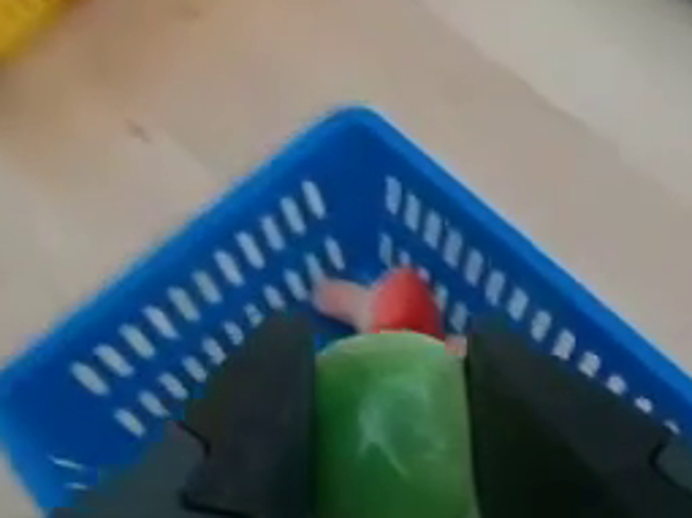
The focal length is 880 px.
Is the blue basket at column 158, row 362 nearer to the camera than point column 90, row 139, or the other way round? the blue basket at column 158, row 362
Is point column 552, row 340 nearer to the camera than point column 671, row 291, or the other way round? point column 552, row 340
Is point column 679, row 39 nearer to the camera than point column 609, row 437, or the other way round? point column 609, row 437
Is point column 473, row 180 nearer to the camera than point column 261, row 288, or the other way round? point column 261, row 288
